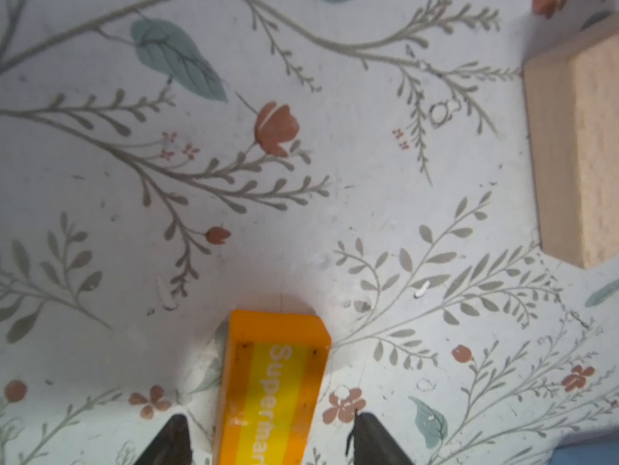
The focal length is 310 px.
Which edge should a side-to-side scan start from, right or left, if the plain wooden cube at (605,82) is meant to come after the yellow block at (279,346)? left
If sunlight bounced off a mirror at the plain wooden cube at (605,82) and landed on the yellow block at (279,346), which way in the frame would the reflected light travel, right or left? left
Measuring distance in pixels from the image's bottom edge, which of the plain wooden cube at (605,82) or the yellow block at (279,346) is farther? the plain wooden cube
